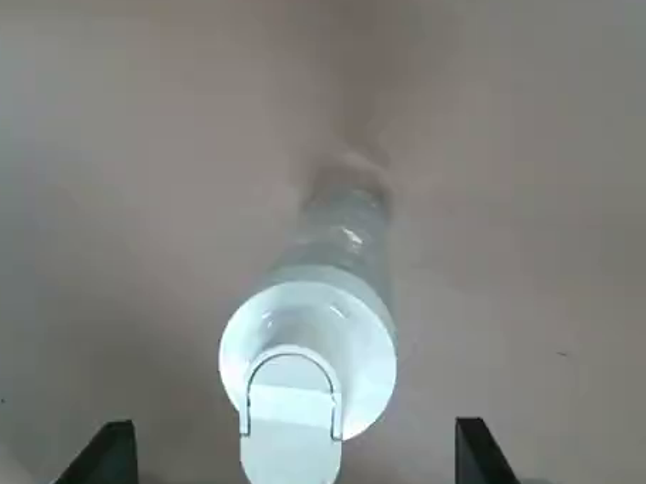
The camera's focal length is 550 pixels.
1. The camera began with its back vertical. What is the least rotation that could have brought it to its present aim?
75 degrees
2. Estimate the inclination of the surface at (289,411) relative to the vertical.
81 degrees
